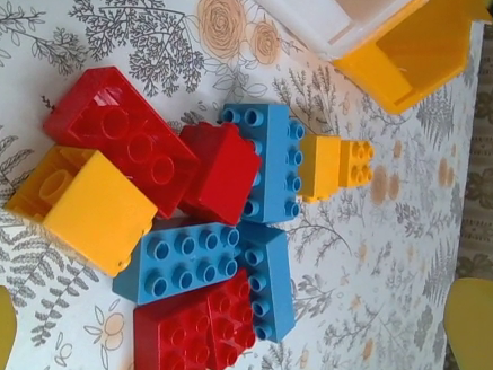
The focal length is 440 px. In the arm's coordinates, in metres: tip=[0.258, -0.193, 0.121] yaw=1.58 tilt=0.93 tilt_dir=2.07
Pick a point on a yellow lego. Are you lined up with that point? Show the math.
Yellow lego: at (77, 192)
Going straight down, the gripper lands at: (38, 236)
Gap right in the picture ~ 0.010 m
Gap up in the picture ~ 0.015 m
Picture right, in the arm's axes = (cos(yaw), sin(yaw)) = (cos(1.58), sin(1.58)) = (-0.009, 1.000)
Picture up, in the arm's axes = (-sin(yaw), cos(yaw)) = (-1.000, -0.009)
Move = gap right * picture right + gap up * picture up = 0.010 * (-0.009, 1.000) + 0.015 * (-1.000, -0.009) = (-0.015, 0.010) m
Goal = tip + move = (0.258, -0.193) + (-0.015, 0.010) = (0.243, -0.183) m
Distance to move = sqrt((-0.015)**2 + 0.010**2) = 0.018 m
Lined up (within 0.02 m)? 0.018 < 0.02, so yes
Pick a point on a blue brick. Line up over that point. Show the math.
Blue brick: at (263, 123)
Going straight down, the gripper lands at: (38, 236)
Gap right in the picture ~ 0.120 m
Gap up in the picture ~ 0.035 m
Picture right, in the arm's axes = (cos(yaw), sin(yaw)) = (cos(1.58), sin(1.58)) = (-0.009, 1.000)
Picture up, in the arm's axes = (-sin(yaw), cos(yaw)) = (-1.000, -0.009)
Move = gap right * picture right + gap up * picture up = 0.120 * (-0.009, 1.000) + 0.035 * (-1.000, -0.009) = (-0.036, 0.120) m
Goal = tip + move = (0.258, -0.193) + (-0.036, 0.120) = (0.222, -0.073) m
Distance to move = sqrt((-0.036)**2 + 0.120**2) = 0.125 m
Lined up before the move (within 0.02 m)? 0.125 >= 0.02, so no
